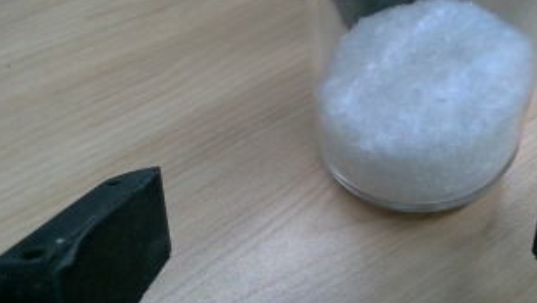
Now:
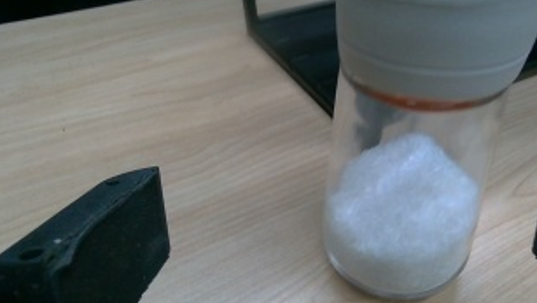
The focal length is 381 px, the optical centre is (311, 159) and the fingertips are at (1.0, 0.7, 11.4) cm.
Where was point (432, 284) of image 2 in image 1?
[473, 186]
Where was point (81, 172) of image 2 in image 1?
[29, 110]
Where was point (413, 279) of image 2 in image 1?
[445, 181]
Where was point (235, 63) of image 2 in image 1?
out of view
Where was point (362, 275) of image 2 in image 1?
[374, 186]
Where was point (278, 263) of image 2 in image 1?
[268, 186]
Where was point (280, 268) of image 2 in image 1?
[271, 192]
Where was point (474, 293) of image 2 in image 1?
[528, 194]
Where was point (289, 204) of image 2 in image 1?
[278, 113]
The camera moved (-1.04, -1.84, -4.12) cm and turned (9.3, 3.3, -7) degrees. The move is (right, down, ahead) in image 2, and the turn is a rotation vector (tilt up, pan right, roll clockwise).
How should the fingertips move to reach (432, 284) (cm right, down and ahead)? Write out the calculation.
Match in image 1: (473, 186)
Lens distortion: small
With the camera's turn undone = (473, 186) rotated by (-9.3, -3.3, 7) degrees = (444, 267)
Shift in y = 267 - 284 = -17 px
Pixels from centre = 267 - 159 = 108 px
Depth = (focal length × move down - pixels from centre × move ahead) / shift = (381 × (-1.84) - 108 × (-4.12)) / (-17) = (-701.04 - (-444.96)) / (-17) = -256.08 / (-17) = 15.1 cm
Right of the camera = (x - centre x) × depth / focal length = (432 - 311) × 15.1 / 381 = 4.8 cm
Down from the camera = (y - centre y) × depth / focal length = (284 - 159) × 15.1 / 381 = 5.0 cm
From the fingertips = (right, down, depth) - fingertips = (4.8, 5.0, 15.1) - (1.0, 0.7, 11.4) = (3.8, 4.3, 3.7) cm
Between the fingers? no
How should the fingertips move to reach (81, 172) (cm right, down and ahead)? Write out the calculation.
Match in image 1: (29, 110)
Lens distortion: small
With the camera's turn undone = (29, 110) rotated by (-9.3, -3.3, 7) degrees = (3, 135)
Shift in x = 3 - 81 = -78 px
Pixels from centre = 3 - 311 = -308 px
Depth = (focal length × move right - pixels from centre × move ahead) / shift = (381 × (-1.04) - (-308) × (-4.12)) / (-78) = (-396.24 - 1268.96) / (-78) = -1665.2 / (-78) = 21.3 cm
Right of the camera ≈ -13.0 cm
Down from the camera ≈ 0.7 cm
From the fingertips = (right, down, depth) - fingertips = (-13.0, 0.7, 21.3) - (1.0, 0.7, 11.4) = (-14.0, 0.0, 9.9) cm
Between the fingers? no
